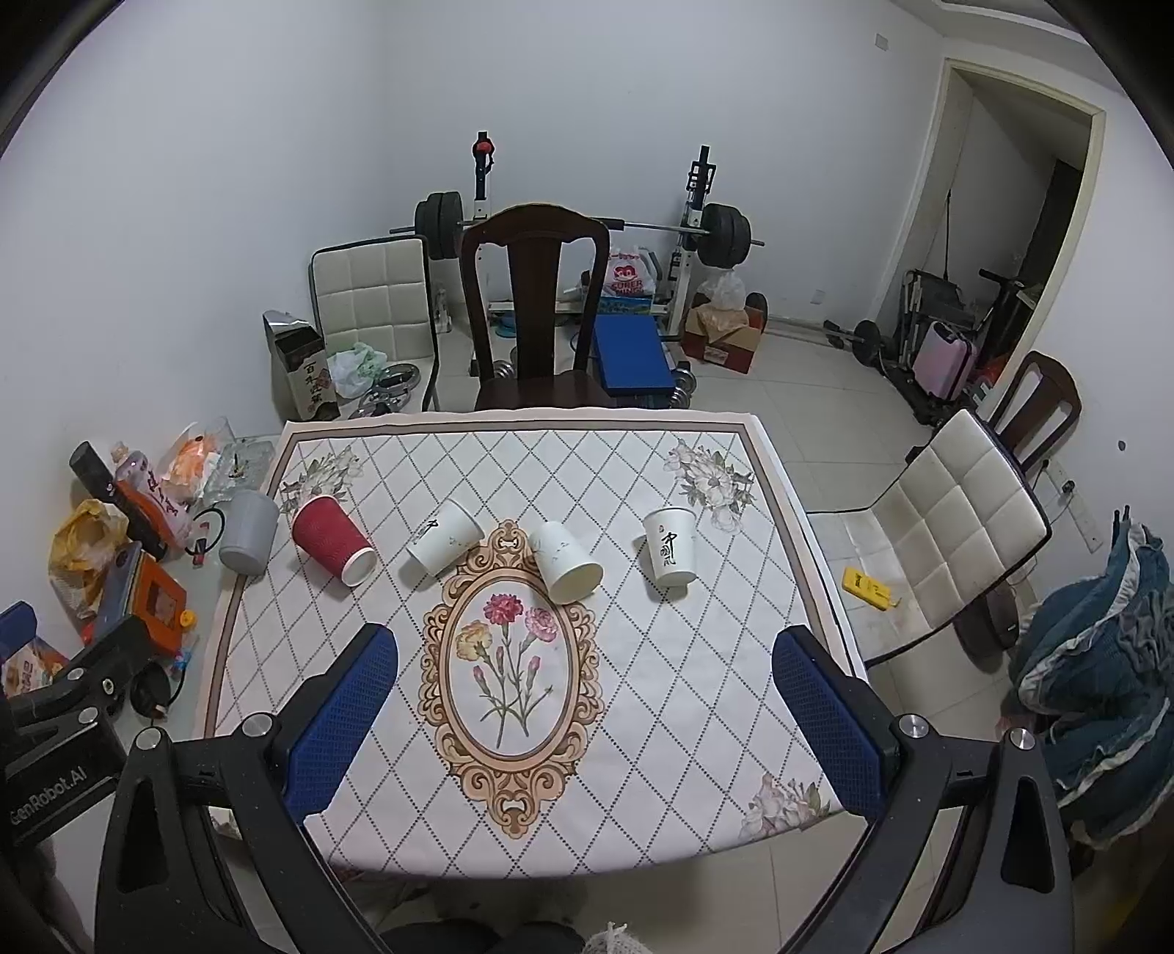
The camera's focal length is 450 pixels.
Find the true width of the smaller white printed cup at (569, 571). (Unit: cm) 6.3 cm.
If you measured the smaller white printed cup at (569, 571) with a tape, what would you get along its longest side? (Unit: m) 0.104 m.
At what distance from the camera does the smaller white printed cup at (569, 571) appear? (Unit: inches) 20.8 in.
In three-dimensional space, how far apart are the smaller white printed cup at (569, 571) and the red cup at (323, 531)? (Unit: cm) 33.0 cm.
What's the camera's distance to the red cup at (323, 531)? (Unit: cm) 52.9 cm.
